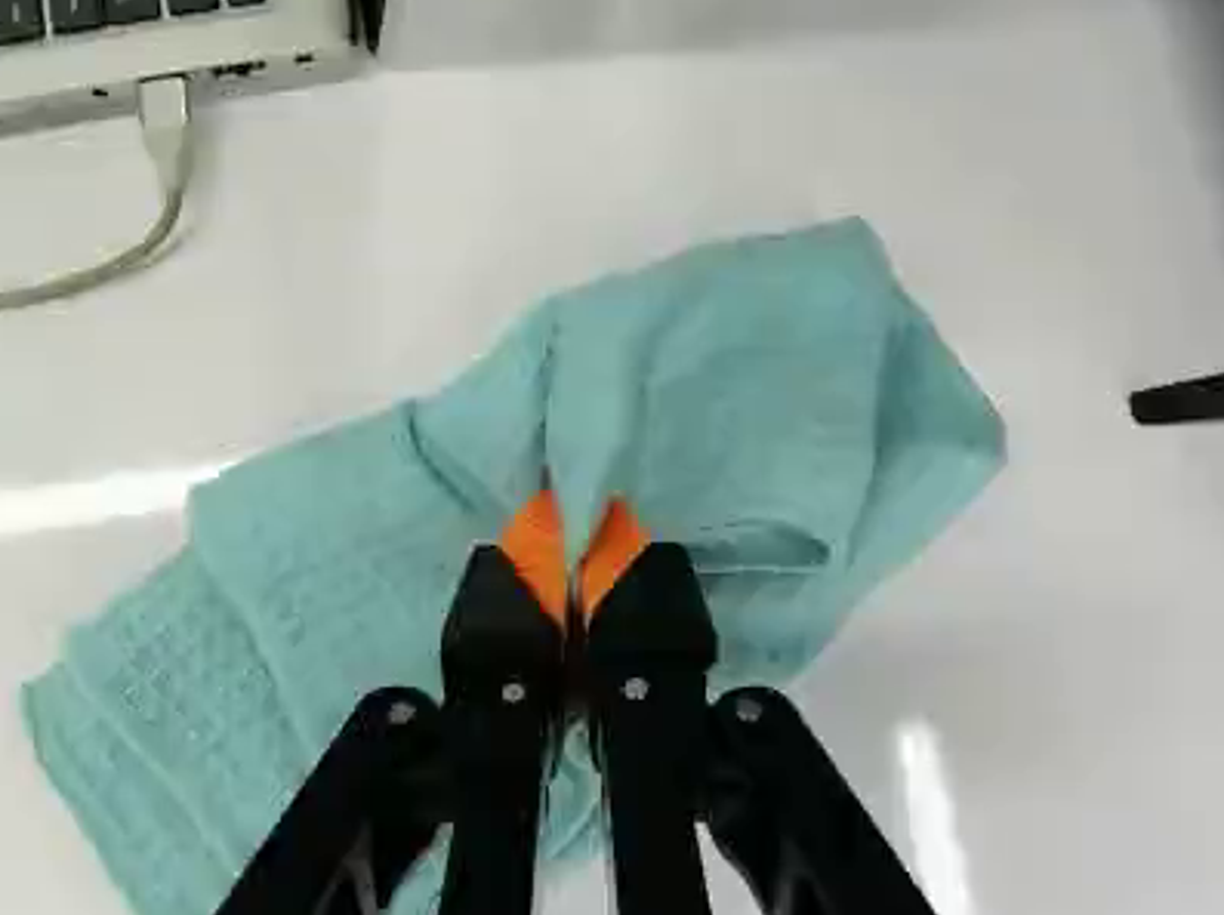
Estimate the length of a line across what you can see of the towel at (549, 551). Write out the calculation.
Real size ~ 27.4 cm
Edges: (70, 805), (942, 344)
Size in pixels = sqrt((942 - 70)**2 + (805 - 344)**2) = 986 px
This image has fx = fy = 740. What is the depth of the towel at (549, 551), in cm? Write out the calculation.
Depth = focal length * real size / size in pixels = 740 * 27.4 / 986 = 20.6 cm
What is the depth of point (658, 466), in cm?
19.7
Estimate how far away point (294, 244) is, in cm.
23.2
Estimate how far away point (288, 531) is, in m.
0.197
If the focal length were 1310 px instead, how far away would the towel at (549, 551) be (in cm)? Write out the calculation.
Depth = focal length * real size / size in pixels = 1310 * 27.4 / 986 = 36.4 cm
